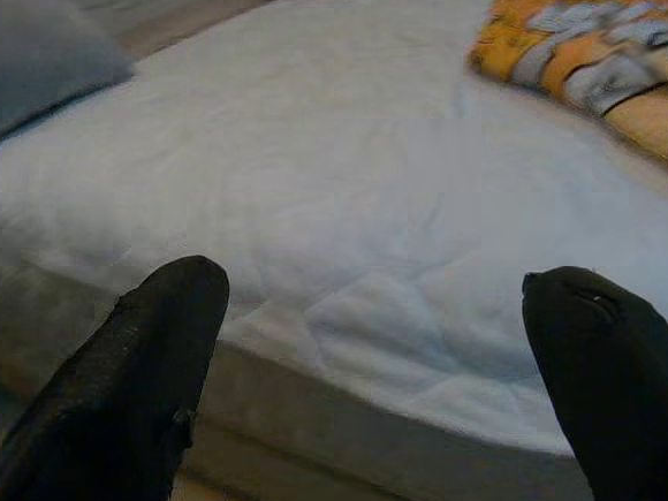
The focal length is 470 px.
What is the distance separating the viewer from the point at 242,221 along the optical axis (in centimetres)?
50.5

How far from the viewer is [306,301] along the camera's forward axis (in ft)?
1.47

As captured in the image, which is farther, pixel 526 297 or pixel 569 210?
pixel 569 210

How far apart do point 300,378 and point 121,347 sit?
1.388 feet

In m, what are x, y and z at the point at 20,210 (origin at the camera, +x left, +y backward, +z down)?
(0.437, -0.648, -0.056)

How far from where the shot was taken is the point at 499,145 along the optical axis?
51.9 centimetres

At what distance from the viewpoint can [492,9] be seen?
929 millimetres

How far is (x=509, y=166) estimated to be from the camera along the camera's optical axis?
1.582ft

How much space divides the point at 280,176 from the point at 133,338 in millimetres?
492

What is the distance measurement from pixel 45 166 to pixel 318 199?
0.46 meters

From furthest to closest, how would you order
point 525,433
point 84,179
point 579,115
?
point 84,179 > point 579,115 > point 525,433

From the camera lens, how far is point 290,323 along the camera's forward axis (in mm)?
456

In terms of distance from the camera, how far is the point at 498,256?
0.40 m

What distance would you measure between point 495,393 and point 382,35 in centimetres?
79.8

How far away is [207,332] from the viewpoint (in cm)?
9.1

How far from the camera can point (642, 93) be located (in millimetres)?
457

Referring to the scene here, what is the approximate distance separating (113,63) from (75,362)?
101.4 cm

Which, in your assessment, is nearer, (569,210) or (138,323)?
(138,323)

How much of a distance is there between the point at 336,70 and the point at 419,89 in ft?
0.63

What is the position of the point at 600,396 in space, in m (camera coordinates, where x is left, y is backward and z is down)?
(-0.042, -0.072, 0.023)

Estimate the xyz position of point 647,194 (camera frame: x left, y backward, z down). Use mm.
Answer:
(-278, -408, -50)

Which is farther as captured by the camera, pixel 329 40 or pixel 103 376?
pixel 329 40

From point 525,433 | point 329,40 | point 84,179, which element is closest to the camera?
point 525,433
